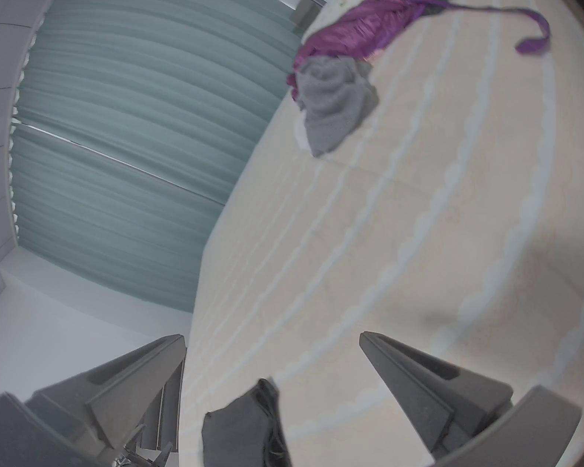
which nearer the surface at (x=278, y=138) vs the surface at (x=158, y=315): surface at (x=278, y=138)
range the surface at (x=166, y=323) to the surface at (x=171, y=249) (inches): 39.4
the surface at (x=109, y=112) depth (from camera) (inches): 36.8
